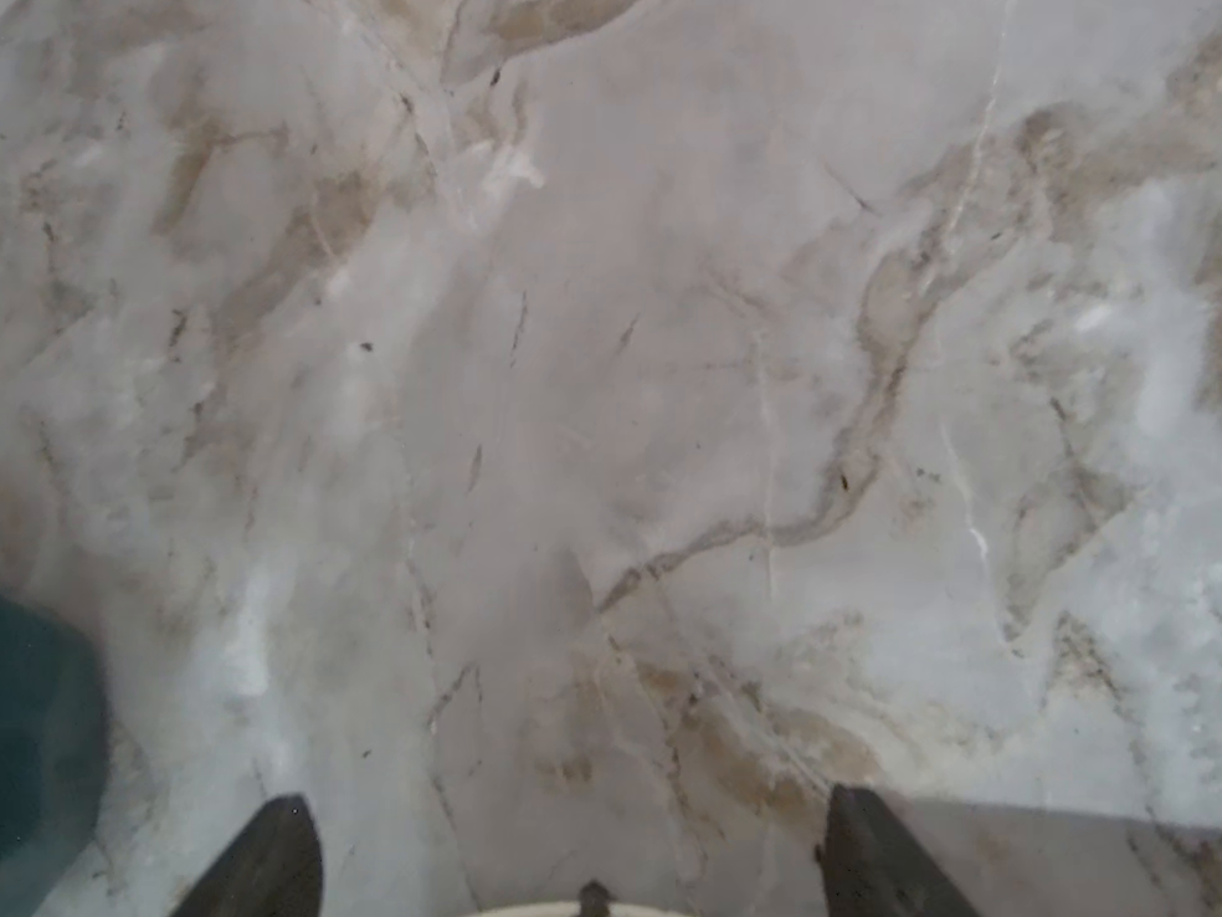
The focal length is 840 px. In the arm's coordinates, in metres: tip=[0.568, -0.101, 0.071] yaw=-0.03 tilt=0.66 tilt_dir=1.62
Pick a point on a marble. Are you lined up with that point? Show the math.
Marble: at (699, 288)
Spot straight below the gripper: (602, 729)
Error right in the image ≈ 0.020 m
Error up in the image ≈ 0.074 m
Image right, in the arm's axes = (cos(yaw), sin(yaw)) = (cos(-0.03), sin(-0.03)) = (1.000, -0.030)
Image up, in the arm's axes = (-sin(yaw), cos(yaw)) = (0.030, 1.000)
Move = error right × image right + error up × image up = 0.020 × (1.000, -0.030) + 0.074 × (0.030, 1.000) = (0.022, 0.073) m
Target = tip + move = (0.568, -0.101) + (0.022, 0.073) = (0.590, -0.028) m
Length of the move = √(0.022² + 0.073²) = 0.076 m
Lined up (within 0.02 m)? 0.076 ≥ 0.02, so no
